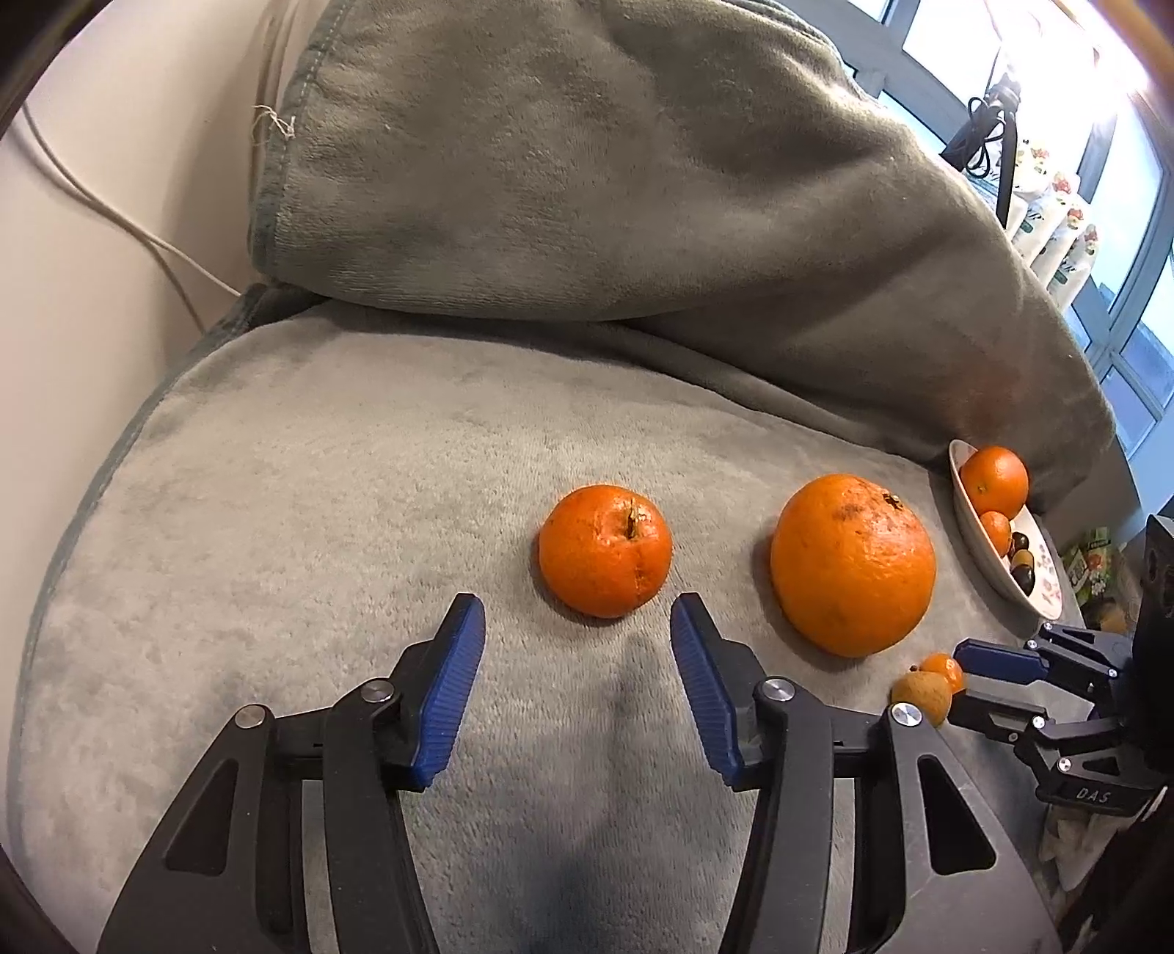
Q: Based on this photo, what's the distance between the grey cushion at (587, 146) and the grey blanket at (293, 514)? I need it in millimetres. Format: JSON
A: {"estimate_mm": 182}
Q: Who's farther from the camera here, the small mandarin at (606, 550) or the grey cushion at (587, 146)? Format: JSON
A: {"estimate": "grey cushion"}
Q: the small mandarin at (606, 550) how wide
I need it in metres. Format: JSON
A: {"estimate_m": 0.040}
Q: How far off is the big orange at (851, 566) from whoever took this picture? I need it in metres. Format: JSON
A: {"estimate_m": 0.128}
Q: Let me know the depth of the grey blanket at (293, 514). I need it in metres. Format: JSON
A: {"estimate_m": 0.127}
